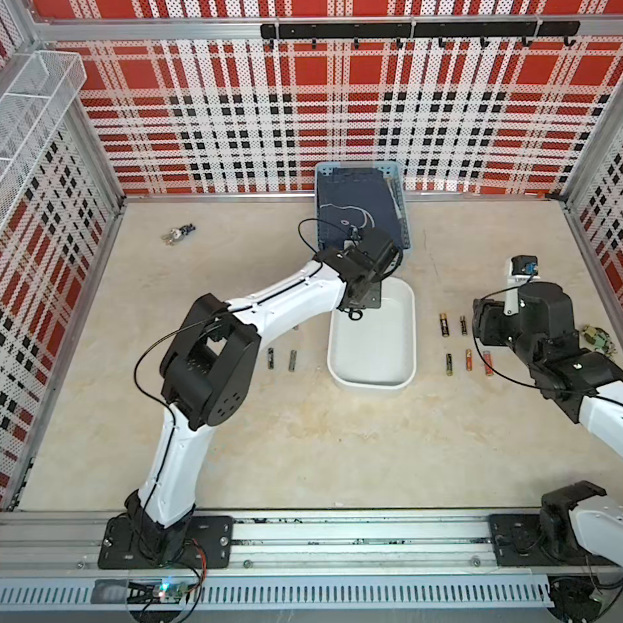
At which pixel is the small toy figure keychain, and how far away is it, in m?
(170, 237), 1.130 m
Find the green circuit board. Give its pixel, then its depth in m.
(161, 590), 0.703 m
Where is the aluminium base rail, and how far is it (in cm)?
(282, 568), 73.3 cm
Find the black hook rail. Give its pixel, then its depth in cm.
(528, 28), 90.1 cm
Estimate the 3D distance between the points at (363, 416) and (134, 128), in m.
0.82
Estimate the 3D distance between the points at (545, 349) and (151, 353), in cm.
48.0
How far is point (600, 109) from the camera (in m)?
1.09
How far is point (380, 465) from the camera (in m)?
0.84
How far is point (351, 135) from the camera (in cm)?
117.2
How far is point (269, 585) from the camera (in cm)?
71.4
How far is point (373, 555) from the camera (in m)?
0.74
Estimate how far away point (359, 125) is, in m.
1.13
